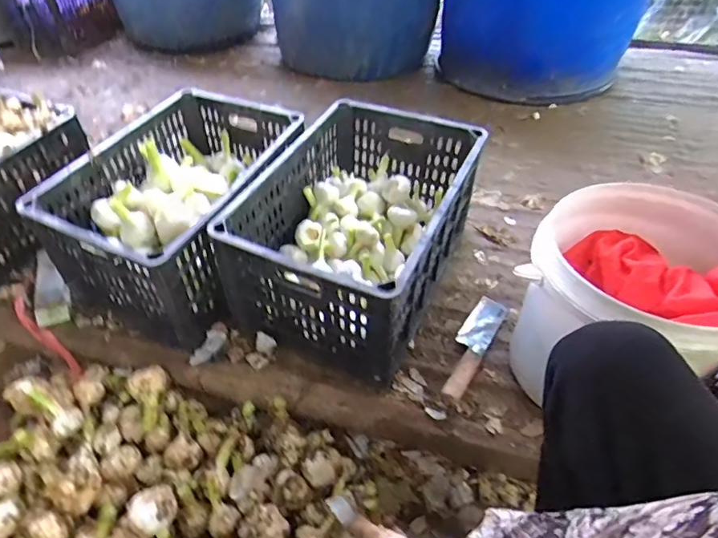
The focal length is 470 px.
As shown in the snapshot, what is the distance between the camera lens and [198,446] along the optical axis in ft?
2.406

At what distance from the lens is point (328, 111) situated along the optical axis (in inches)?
38.02

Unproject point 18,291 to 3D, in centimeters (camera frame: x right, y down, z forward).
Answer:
(-70.7, 4.7, 91.2)

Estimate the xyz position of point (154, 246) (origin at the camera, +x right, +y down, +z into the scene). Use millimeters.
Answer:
(-386, -42, 850)

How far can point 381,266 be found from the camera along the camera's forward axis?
909mm

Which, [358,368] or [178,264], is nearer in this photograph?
[178,264]

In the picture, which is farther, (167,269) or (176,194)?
(176,194)

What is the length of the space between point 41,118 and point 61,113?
0.041 m

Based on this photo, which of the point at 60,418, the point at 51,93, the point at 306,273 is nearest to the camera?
the point at 306,273

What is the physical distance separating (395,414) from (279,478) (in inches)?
7.96

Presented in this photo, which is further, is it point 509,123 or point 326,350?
point 509,123

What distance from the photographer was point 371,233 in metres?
0.886

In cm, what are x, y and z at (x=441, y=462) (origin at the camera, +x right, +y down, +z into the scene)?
(13.3, 31.8, 78.3)

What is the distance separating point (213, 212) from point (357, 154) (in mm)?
457

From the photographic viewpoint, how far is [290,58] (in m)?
2.007

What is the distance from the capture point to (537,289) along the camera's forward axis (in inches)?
26.31

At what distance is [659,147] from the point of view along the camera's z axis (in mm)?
1615

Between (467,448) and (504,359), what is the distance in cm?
18.6

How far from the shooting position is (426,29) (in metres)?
1.959

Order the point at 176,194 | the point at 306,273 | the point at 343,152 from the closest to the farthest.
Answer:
the point at 306,273
the point at 176,194
the point at 343,152

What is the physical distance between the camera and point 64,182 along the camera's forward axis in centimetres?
77.7

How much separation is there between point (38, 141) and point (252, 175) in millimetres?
488

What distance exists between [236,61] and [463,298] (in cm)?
165.0
